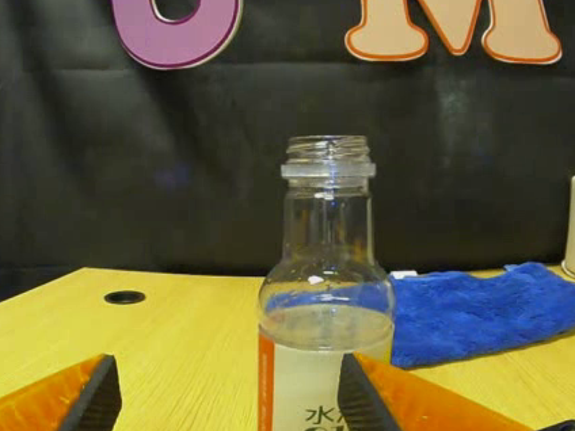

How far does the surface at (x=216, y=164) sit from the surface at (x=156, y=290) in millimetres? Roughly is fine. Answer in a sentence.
The surface at (x=156, y=290) and the surface at (x=216, y=164) are 205 mm apart.
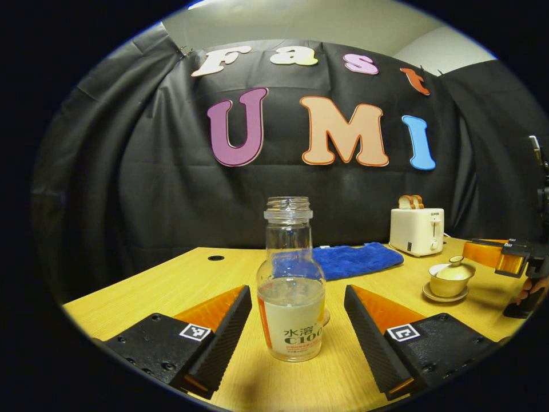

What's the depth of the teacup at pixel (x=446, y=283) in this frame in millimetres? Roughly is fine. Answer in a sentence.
From the viewpoint of this photo, the teacup at pixel (x=446, y=283) is 152 mm away.
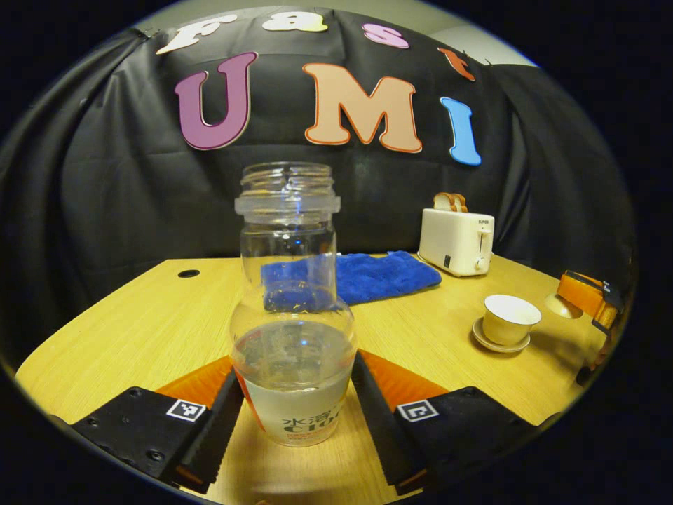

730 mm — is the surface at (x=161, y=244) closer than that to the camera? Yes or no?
yes
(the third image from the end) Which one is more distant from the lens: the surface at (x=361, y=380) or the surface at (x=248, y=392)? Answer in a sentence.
Comparing how far the surface at (x=361, y=380) and the surface at (x=248, y=392) are from the camera, the farther is the surface at (x=248, y=392).
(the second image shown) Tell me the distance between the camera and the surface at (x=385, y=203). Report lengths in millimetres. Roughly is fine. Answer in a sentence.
The camera's distance to the surface at (x=385, y=203) comes out to 600 mm.
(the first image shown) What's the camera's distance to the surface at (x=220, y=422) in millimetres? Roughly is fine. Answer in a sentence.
The depth of the surface at (x=220, y=422) is 256 mm.
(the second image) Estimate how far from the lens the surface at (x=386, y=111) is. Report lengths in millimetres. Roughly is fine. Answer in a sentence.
Looking through the camera, the surface at (x=386, y=111) is about 585 mm away.
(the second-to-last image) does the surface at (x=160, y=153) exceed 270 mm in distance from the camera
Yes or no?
yes
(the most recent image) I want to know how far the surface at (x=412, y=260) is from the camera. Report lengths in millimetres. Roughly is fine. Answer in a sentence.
Relative to the camera, the surface at (x=412, y=260) sits at a depth of 501 mm.
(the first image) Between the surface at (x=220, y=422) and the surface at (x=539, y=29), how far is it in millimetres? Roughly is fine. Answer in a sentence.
The Euclidean distance from the surface at (x=539, y=29) to the surface at (x=220, y=422) measures 673 mm.
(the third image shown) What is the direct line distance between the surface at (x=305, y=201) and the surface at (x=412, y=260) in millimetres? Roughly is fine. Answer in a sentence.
The surface at (x=412, y=260) lies at a distance from the surface at (x=305, y=201) of about 462 mm.
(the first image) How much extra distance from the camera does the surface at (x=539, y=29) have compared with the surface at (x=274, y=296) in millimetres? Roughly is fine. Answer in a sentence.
Depth-wise, the surface at (x=539, y=29) exceeds the surface at (x=274, y=296) by 348 mm.
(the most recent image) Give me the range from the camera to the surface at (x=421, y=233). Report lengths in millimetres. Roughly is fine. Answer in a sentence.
The estimated depth of the surface at (x=421, y=233) from the camera is 620 mm.
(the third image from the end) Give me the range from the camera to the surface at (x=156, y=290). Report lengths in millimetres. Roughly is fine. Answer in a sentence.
From the lens, the surface at (x=156, y=290) is about 538 mm away.
